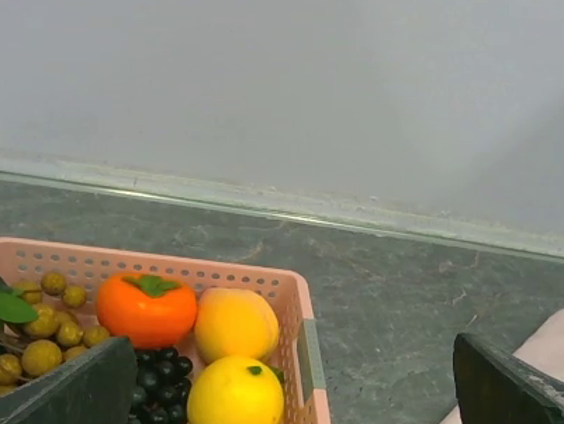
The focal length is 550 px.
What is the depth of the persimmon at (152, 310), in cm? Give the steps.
True size ≈ 8.5 cm
Edge pixels: (96, 310), (196, 310)
Size in the image = 196 − 96 = 100 px
Depth = focal length × true size ÷ size in the image = 550 × 8.5 ÷ 100 = 46.8 cm
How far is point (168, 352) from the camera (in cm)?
50.2
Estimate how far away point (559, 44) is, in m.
0.686
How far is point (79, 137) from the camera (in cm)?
70.9
